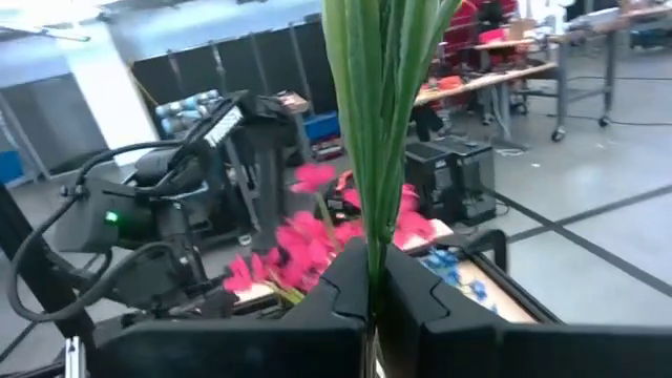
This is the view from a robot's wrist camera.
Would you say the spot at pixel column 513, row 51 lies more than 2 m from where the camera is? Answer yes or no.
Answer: Yes
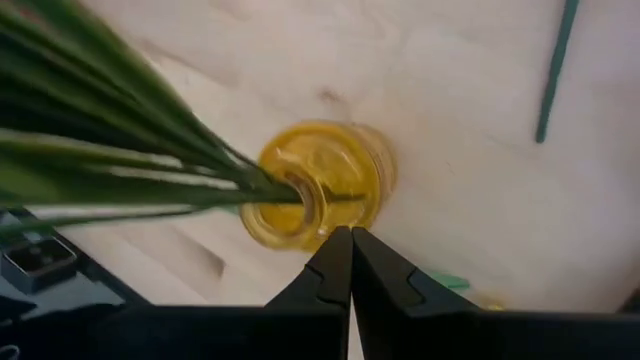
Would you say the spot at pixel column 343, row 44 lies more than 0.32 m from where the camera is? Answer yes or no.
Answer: No
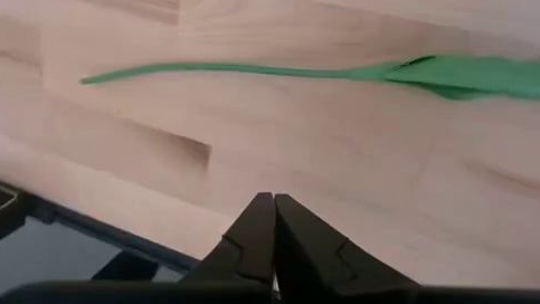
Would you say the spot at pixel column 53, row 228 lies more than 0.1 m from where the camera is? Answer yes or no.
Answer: Yes
